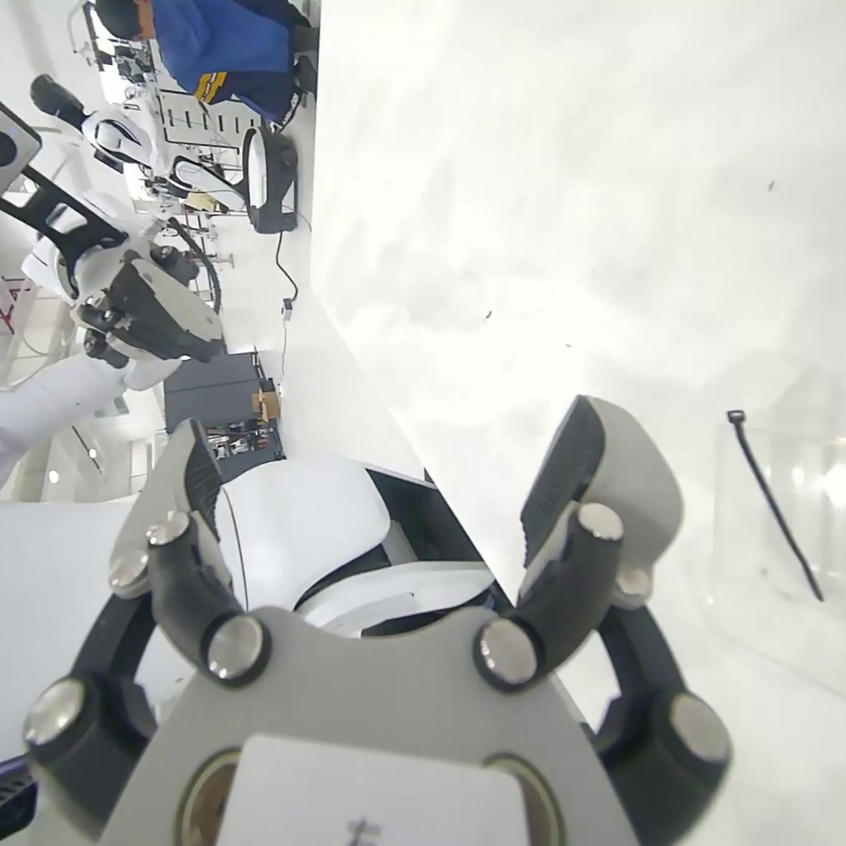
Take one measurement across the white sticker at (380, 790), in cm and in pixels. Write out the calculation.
Physical span: about 3.8 cm
Edges: (231, 790), (520, 790)
Span in the image = 520 - 231 = 289 px
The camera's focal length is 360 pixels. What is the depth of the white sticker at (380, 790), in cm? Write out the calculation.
Distance = focal length * physical span / span in the image = 360 * 3.8 / 289 = 4.7 cm
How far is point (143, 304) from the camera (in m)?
0.205
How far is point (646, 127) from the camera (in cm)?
17.8
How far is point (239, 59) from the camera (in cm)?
170.0
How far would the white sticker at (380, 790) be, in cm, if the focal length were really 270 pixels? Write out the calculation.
Distance = focal length * physical span / span in the image = 270 * 3.8 / 289 = 3.6 cm
